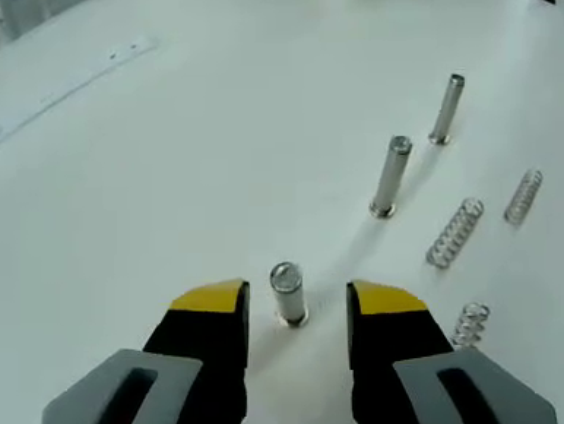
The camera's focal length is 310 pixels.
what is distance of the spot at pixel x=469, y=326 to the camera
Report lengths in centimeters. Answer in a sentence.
Along the camera's viewing axis, the spot at pixel x=469, y=326 is 14 cm out.
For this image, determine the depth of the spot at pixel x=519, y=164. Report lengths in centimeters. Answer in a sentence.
From the viewpoint of this photo, the spot at pixel x=519, y=164 is 20 cm away.
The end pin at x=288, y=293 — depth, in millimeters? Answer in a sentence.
Measured from the camera, the end pin at x=288, y=293 is 107 mm away.
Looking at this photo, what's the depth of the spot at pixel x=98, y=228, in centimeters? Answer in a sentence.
The z-distance from the camera to the spot at pixel x=98, y=228 is 19 cm.
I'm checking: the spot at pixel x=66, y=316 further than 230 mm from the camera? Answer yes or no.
No.
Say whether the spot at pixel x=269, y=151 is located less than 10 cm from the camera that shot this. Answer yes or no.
No.
